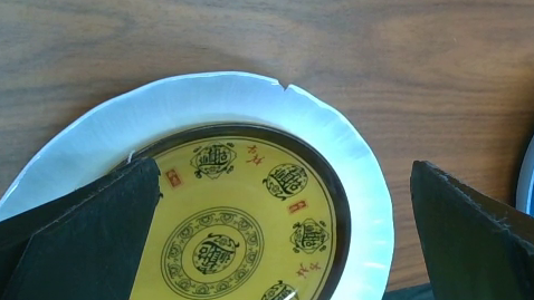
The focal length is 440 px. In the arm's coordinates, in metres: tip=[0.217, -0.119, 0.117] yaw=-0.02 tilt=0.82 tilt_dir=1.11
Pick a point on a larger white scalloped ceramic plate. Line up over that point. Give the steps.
Larger white scalloped ceramic plate: at (170, 105)
Going straight down, the gripper lands at: (230, 133)
Offset right in the image ~ -0.027 m
Offset up in the image ~ 0.015 m
Image right, in the arm's axes = (cos(yaw), sin(yaw)) = (cos(-0.02), sin(-0.02)) = (1.000, -0.020)
Image up, in the arm's axes = (-sin(yaw), cos(yaw)) = (0.020, 1.000)
Move = offset right * image right + offset up * image up = -0.027 * (1.000, -0.020) + 0.015 * (0.020, 1.000) = (-0.027, 0.016) m
Goal = tip + move = (0.217, -0.119) + (-0.027, 0.016) = (0.190, -0.103) m
Distance to move = sqrt((-0.027)**2 + 0.016**2) = 0.031 m
Lined up before moving (within 0.02 m)? 0.031 >= 0.02, so no
